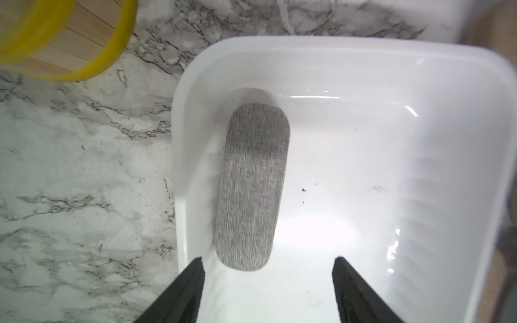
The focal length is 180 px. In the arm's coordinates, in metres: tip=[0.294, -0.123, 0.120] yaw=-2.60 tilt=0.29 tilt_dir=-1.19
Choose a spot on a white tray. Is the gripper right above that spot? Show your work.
White tray: pixel (399, 111)
Going straight down, the gripper lands at: (259, 209)
Error right in the image ≈ 0.140 m
Error up in the image ≈ 0.081 m
Image right, in the arm's axes = (cos(yaw), sin(yaw)) = (cos(-2.60), sin(-2.60)) = (-0.857, -0.516)
Image up, in the arm's axes = (-sin(yaw), cos(yaw)) = (0.516, -0.857)
Move = error right × image right + error up × image up = 0.140 × (-0.857, -0.516) + 0.081 × (0.516, -0.857) = (-0.078, -0.142) m
Goal = tip + move = (0.294, -0.123) + (-0.078, -0.142) = (0.216, -0.265) m
Length of the move = √((-0.078)² + (-0.142)²) = 0.162 m
Lined up (within 0.02 m)? 0.162 ≥ 0.02, so no
